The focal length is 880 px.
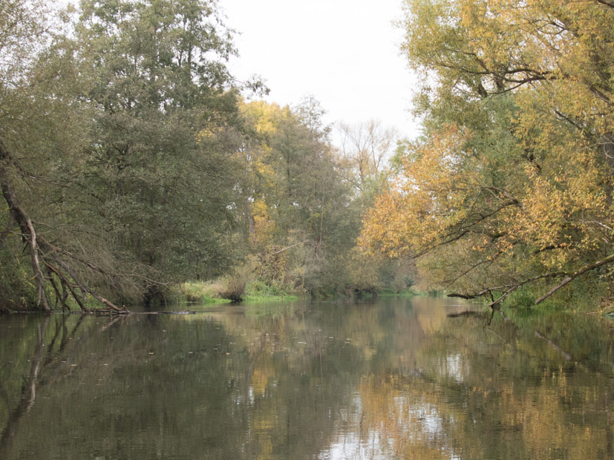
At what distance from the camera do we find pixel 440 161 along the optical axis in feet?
68.9

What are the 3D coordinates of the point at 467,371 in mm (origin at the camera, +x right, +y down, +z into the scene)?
(2147, 1889, 11648)

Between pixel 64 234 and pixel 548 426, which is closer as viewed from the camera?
pixel 548 426

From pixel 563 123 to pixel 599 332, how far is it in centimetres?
482

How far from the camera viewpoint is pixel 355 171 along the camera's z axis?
59.1 metres

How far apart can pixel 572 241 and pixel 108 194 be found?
55.7 feet

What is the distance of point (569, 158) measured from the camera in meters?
19.8

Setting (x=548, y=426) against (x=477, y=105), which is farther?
(x=477, y=105)

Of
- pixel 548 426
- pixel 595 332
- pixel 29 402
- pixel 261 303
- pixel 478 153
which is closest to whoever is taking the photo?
pixel 548 426

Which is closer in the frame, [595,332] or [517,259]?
[595,332]

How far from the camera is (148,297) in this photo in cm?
2990

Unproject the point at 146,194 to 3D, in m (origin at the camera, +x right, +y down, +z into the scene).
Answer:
(-5.59, -1.22, 31.42)

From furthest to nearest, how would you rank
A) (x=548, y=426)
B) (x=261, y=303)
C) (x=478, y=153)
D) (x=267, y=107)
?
1. (x=267, y=107)
2. (x=261, y=303)
3. (x=478, y=153)
4. (x=548, y=426)

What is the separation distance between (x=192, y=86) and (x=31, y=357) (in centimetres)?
2228

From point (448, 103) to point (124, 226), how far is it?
40.6 feet

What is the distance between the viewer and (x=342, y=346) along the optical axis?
16.3 metres

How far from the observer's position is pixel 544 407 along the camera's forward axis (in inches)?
318

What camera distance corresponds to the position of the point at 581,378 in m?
10.2

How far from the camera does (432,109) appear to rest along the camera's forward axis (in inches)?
979

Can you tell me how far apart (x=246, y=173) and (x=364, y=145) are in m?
25.8

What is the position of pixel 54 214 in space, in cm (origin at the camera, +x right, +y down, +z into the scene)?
(-680, -39, 2430)

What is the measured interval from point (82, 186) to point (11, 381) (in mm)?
20355

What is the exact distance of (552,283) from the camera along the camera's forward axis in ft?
82.4
